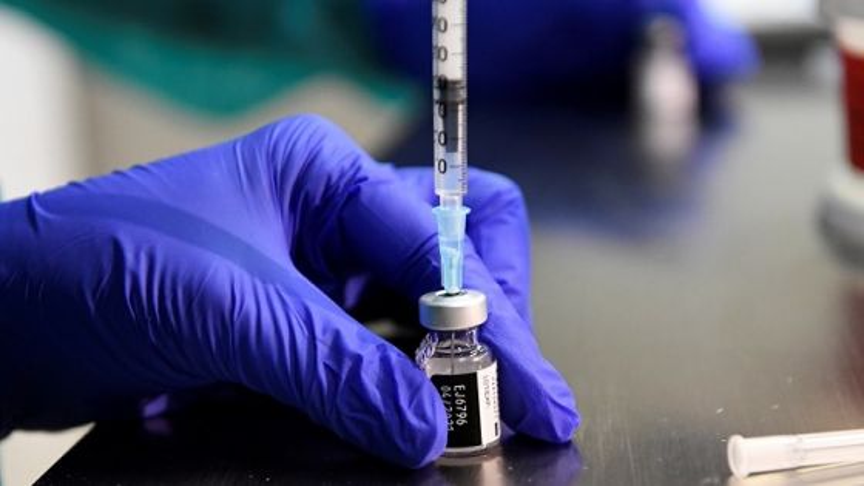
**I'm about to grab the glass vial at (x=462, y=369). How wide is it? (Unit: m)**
0.014 metres.

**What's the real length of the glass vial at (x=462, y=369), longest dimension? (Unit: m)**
0.034 metres.

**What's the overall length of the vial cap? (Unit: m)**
0.014 metres.

